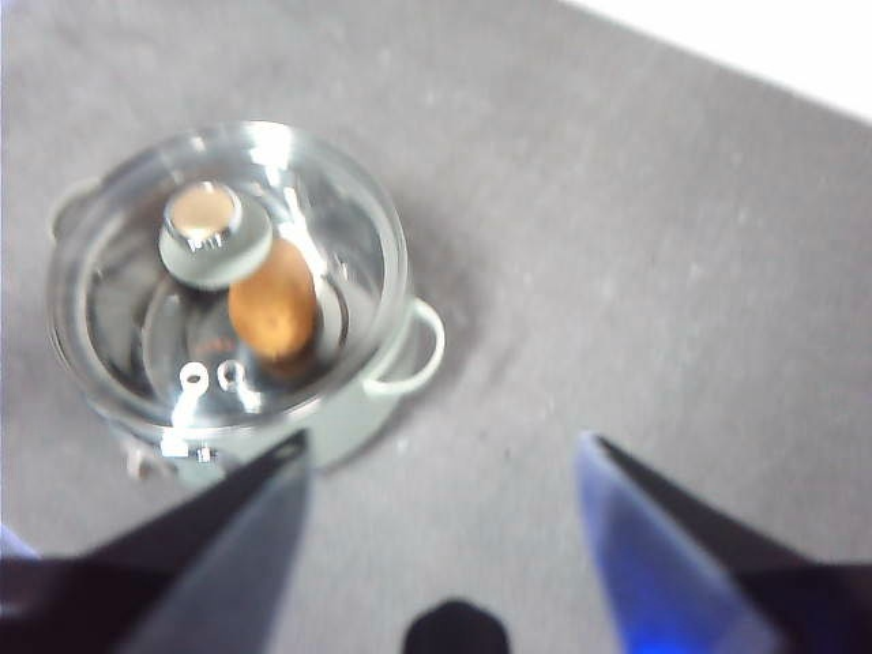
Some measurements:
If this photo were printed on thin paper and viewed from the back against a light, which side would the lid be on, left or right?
Right

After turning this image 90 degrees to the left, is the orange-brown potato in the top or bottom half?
Bottom

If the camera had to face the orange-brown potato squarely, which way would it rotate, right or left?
Left

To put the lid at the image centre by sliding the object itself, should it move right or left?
Right

